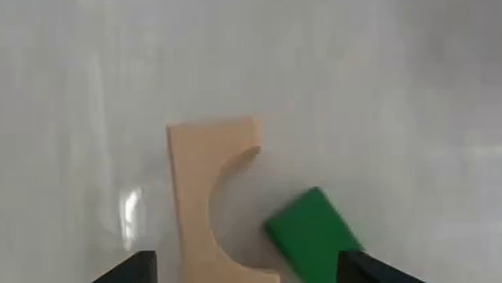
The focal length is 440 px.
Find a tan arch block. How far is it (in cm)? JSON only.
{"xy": [198, 217], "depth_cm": 14.3}
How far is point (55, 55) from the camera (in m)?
0.17
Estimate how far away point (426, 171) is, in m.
0.17
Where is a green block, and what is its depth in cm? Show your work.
Position in the image: (317, 246)
Endpoints: (304, 281), (357, 240)
Span in the image = sqrt((357 - 304)**2 + (281 - 240)**2) = 67 px
True span ~ 2.4 cm
Distance = focal length * true span / span in the image = 440 * 2.4 / 67 = 15.8 cm
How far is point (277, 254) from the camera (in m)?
0.17
